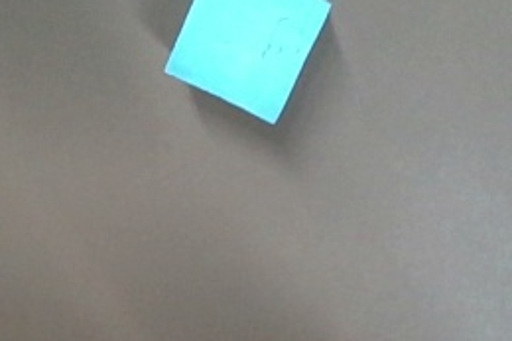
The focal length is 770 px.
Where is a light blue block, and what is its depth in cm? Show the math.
Location: (253, 26)
Endpoints: (191, 9), (303, 63)
Apparent size = √((303 - 191)² + (63 - 9)²) = 124 px
Real size ≈ 5.7 cm
Depth = focal length × real size / apparent size = 770 × 5.7 / 124 = 35.4 cm
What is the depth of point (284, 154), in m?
0.429
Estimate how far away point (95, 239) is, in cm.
45.2
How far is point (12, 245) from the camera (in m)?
0.457
